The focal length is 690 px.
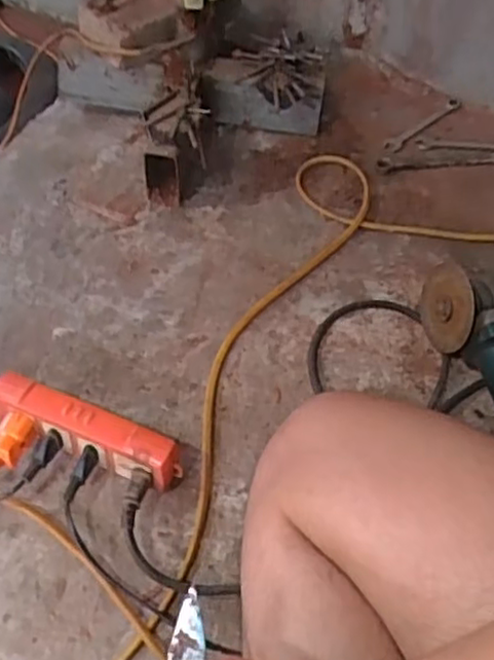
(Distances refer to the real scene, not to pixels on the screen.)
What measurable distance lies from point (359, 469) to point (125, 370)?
33.7cm

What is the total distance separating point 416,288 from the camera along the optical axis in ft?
2.663

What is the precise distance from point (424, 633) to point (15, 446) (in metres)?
0.397

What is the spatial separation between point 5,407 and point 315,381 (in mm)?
315

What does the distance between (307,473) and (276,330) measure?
1.006 feet

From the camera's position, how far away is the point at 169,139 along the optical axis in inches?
30.67

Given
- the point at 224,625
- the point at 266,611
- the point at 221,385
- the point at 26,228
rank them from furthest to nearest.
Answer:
the point at 26,228
the point at 221,385
the point at 224,625
the point at 266,611

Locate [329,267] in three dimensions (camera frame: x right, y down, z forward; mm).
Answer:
(98, -74, 825)

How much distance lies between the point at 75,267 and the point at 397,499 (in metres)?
0.494

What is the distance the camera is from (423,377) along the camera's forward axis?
747 millimetres

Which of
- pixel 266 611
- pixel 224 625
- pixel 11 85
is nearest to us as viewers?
pixel 266 611

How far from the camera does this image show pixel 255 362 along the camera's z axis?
2.486ft

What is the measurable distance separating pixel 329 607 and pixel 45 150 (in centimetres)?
68.5

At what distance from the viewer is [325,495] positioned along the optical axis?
0.474m

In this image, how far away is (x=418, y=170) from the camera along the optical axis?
2.986 feet

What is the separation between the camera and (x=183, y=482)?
2.211 feet

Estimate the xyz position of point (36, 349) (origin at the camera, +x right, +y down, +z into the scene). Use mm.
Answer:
(-224, 21, 742)

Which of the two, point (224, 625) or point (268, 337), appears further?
point (268, 337)

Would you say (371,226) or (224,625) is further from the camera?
(371,226)

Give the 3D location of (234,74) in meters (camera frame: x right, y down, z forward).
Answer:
(-0.015, -0.311, 0.852)

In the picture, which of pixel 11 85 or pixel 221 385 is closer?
pixel 221 385

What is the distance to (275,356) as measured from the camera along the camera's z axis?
0.762 meters

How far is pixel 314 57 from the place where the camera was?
872 mm
